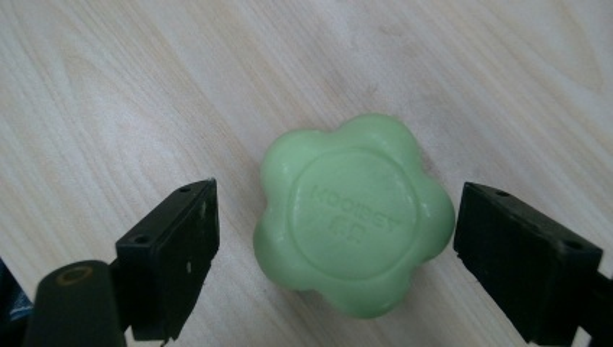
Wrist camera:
**Question:** is the green flower-shaped soap bar thinner than 5.6 in across
**Answer:** yes

